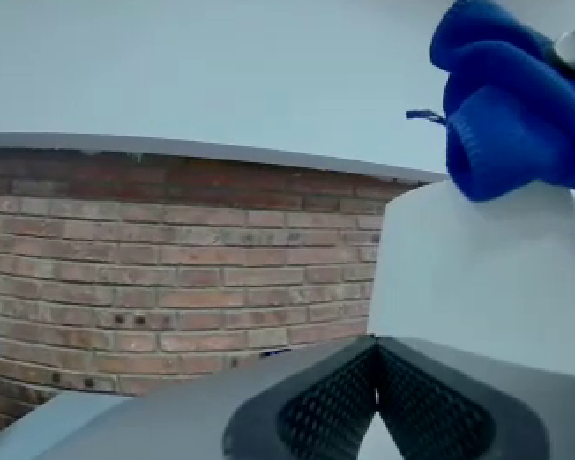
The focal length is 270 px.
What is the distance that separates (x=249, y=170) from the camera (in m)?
0.876

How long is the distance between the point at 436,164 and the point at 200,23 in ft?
3.258

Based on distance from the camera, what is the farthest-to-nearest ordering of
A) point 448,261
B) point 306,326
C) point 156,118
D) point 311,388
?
point 306,326, point 156,118, point 448,261, point 311,388

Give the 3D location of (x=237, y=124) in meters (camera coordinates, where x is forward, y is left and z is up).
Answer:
(0.751, 0.153, 0.296)

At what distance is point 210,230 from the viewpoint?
823mm

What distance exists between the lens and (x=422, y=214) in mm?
142

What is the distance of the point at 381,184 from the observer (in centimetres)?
95.5

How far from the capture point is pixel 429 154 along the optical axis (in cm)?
86.0

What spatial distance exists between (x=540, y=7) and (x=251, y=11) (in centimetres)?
194.2

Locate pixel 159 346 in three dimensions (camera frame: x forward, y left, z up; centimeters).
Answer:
(73.7, 36.6, -31.9)

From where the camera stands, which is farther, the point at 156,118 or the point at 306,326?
the point at 306,326

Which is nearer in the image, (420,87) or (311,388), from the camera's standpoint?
(311,388)

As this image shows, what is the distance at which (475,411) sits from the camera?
0.173 ft

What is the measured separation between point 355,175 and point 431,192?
0.836 meters

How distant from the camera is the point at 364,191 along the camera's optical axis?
3.063ft

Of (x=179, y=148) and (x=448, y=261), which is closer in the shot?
(x=448, y=261)

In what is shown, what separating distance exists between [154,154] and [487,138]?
3.025 ft

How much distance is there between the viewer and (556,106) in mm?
68

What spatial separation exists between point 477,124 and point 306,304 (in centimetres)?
78.6

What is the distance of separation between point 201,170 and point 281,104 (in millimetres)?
317

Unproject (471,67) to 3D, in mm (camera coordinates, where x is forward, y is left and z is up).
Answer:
(94, -85, 81)

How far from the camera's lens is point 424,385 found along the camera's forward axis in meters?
0.073

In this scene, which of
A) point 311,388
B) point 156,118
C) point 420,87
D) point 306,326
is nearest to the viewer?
point 311,388
